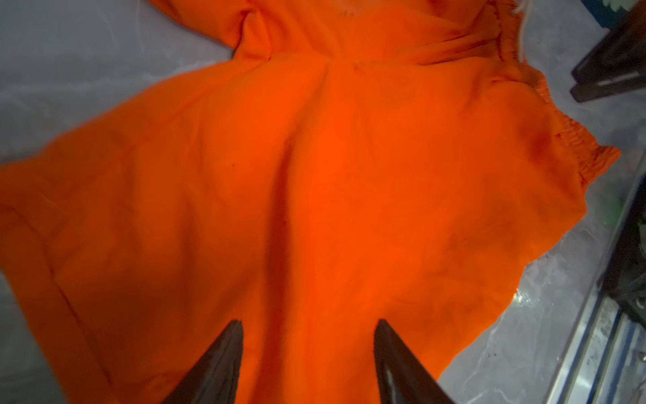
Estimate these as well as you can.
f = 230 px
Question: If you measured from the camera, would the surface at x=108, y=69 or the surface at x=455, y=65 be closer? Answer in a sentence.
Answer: Of the surface at x=455, y=65 and the surface at x=108, y=69, the one nearer the lens is the surface at x=108, y=69.

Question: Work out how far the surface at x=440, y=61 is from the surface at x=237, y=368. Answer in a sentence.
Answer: The real-world distance between the surface at x=440, y=61 and the surface at x=237, y=368 is approximately 31.3 centimeters.

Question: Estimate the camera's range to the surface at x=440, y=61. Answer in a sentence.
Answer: The surface at x=440, y=61 is at a depth of 24.6 centimeters.

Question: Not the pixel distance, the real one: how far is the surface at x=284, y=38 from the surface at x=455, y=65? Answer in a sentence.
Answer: A straight line from the surface at x=284, y=38 to the surface at x=455, y=65 would be 17.3 centimeters long.

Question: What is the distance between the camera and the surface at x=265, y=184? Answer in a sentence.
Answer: The surface at x=265, y=184 is at a depth of 17.3 centimeters.

